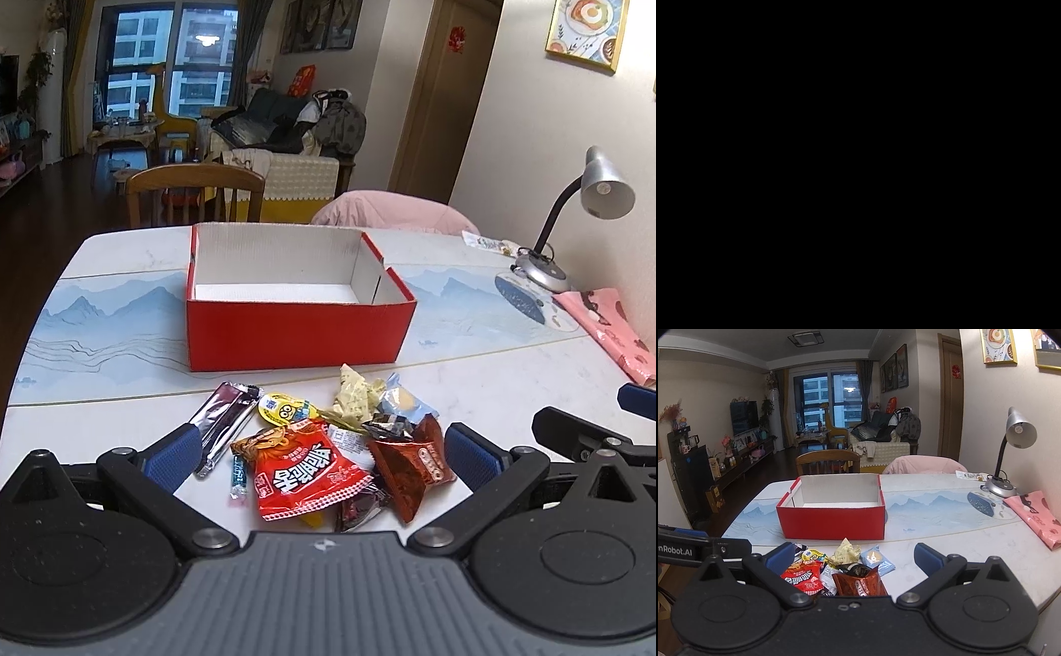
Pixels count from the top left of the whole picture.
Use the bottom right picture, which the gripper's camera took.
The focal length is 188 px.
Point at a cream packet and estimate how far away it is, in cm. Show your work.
Pixel: (847, 551)
Edge pixels: (833, 554), (860, 548)
Size in the image = sqrt((860 - 833)^2 + (554 - 548)^2) = 28 px
True size ≈ 6.3 cm
Depth = focal length * true size / size in the image = 188 * 6.3 / 28 = 42.3 cm
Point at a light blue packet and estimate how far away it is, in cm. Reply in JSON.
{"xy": [876, 559], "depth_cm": 41.7}
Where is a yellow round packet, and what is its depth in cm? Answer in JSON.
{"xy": [812, 554], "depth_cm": 43.8}
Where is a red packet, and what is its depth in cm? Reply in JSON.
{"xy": [802, 579], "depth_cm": 32.8}
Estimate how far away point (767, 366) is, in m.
3.613
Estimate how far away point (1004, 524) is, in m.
0.508
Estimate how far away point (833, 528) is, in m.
0.481
